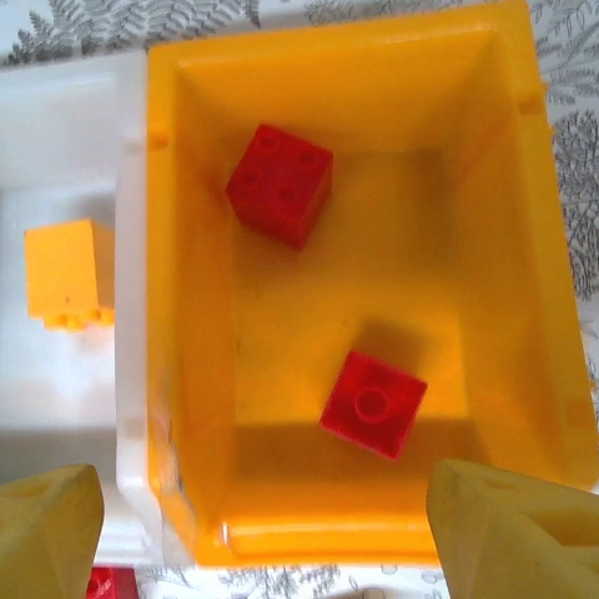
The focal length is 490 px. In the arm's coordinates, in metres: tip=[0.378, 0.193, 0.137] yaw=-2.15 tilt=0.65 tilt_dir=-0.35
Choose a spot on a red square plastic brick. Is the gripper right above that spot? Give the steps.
Red square plastic brick: pixel (373, 404)
Going straight down, the gripper lands at: (309, 433)
Error right in the picture: about 0.026 m
Error up in the picture: about 0.013 m
Picture right, in the arm's axes = (cos(yaw), sin(yaw)) = (cos(-2.15), sin(-2.15)) = (-0.547, -0.837)
Picture up, in the arm's axes = (-sin(yaw), cos(yaw)) = (0.837, -0.547)
Move = error right * picture right + error up * picture up = 0.026 * (-0.547, -0.837) + 0.013 * (0.837, -0.547) = (-0.003, -0.029) m
Target = tip + move = (0.378, 0.193) + (-0.003, -0.029) = (0.375, 0.164) m
Distance to move = sqrt((-0.003)^2 + (-0.029)^2) = 0.029 m
Lined up (within 0.02 m)? 0.029 >= 0.02, so no
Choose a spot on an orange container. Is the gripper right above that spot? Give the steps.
Orange container: pixel (432, 268)
Going straight down, the gripper lands at: (309, 433)
Error right in the picture: about 0.056 m
Error up in the picture: about 0.069 m
Picture right, in the arm's axes = (cos(yaw), sin(yaw)) = (cos(-2.15), sin(-2.15)) = (-0.547, -0.837)
Picture up, in the arm's axes = (-sin(yaw), cos(yaw)) = (0.837, -0.547)
Move = error right * picture right + error up * picture up = 0.056 * (-0.547, -0.837) + 0.069 * (0.837, -0.547) = (0.027, -0.085) m
Target = tip + move = (0.378, 0.193) + (0.027, -0.085) = (0.405, 0.108) m
Distance to move = sqrt(0.027^2 + (-0.085)^2) = 0.089 m
Lined up (within 0.02 m)? 0.089 >= 0.02, so no
